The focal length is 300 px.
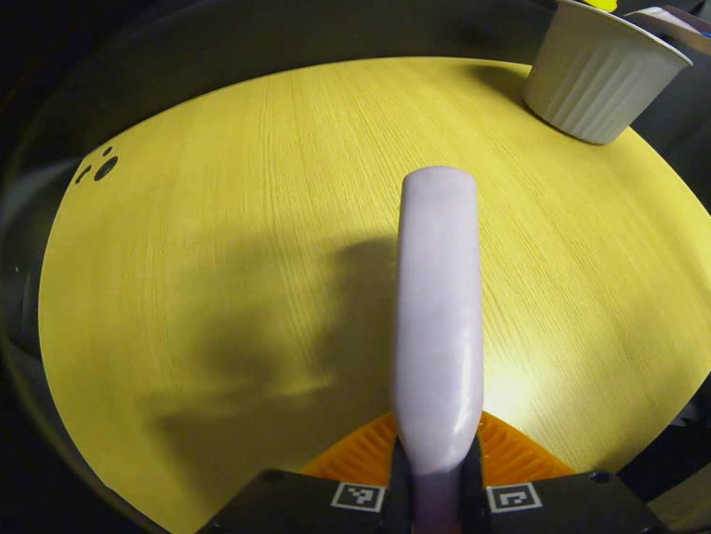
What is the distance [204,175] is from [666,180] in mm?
597

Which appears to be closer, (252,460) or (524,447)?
(524,447)

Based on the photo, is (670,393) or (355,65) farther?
(355,65)

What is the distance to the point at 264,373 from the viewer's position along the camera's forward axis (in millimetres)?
175

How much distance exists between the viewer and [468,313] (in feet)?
0.355

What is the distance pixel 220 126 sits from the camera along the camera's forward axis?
11.23 inches

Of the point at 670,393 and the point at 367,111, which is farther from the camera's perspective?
the point at 367,111

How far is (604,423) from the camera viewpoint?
130 mm

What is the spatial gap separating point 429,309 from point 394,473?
75mm

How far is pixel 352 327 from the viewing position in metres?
0.185

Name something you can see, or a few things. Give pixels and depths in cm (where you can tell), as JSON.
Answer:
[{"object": "yellow desktop", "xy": [229, 243], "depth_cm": 21.7}, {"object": "pale broom handle", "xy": [438, 308], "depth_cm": 11.0}, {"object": "white ribbed garbage bin", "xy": [600, 71]}, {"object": "dustpan", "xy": [689, 27]}]

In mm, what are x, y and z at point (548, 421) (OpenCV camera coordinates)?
(120, 119, 140)

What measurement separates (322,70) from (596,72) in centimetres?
34.8

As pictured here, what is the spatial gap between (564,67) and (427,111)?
173 millimetres

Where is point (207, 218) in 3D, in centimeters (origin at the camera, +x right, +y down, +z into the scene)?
(-12.8, -4.6, 22.9)

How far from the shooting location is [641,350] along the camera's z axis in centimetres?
14.9

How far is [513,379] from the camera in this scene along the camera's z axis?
0.157 m

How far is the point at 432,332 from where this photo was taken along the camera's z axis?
0.352 ft
